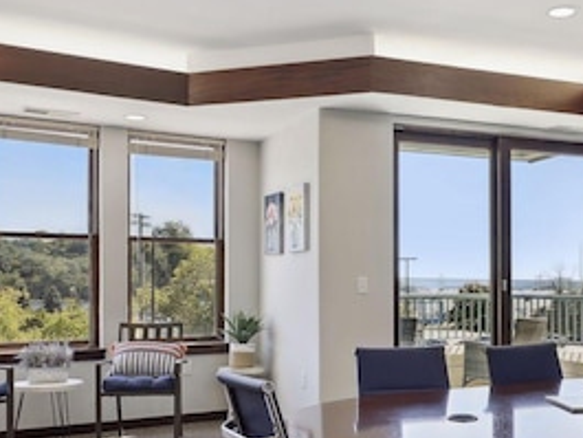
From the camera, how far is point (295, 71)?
5213 mm

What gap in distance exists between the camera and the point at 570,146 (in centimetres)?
652

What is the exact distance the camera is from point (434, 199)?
6.07 m

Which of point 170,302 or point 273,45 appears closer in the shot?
point 273,45

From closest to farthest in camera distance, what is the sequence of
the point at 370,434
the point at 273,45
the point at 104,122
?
the point at 370,434
the point at 273,45
the point at 104,122

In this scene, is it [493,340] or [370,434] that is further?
[493,340]

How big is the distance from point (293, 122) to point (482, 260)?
1.92 meters

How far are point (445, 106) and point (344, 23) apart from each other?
3.52ft

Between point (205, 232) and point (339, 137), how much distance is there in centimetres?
177

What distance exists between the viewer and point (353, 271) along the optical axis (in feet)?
18.2

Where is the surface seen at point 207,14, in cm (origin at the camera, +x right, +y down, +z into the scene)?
(-49, -121, 472)

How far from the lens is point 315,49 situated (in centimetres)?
519

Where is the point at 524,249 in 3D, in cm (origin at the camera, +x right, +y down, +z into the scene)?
(199, 27, 627)

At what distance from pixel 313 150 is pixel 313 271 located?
0.90 meters

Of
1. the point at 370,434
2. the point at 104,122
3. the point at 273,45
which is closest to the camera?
the point at 370,434

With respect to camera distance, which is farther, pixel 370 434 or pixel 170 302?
pixel 170 302

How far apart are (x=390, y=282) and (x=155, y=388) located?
192 centimetres

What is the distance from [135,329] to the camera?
6225 millimetres

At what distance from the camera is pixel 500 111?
561 centimetres

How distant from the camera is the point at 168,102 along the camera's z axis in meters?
5.53

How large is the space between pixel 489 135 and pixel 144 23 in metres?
2.89

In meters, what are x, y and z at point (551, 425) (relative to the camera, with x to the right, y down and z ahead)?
(0.86, 0.69, 2.38)

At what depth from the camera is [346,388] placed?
5.46 meters
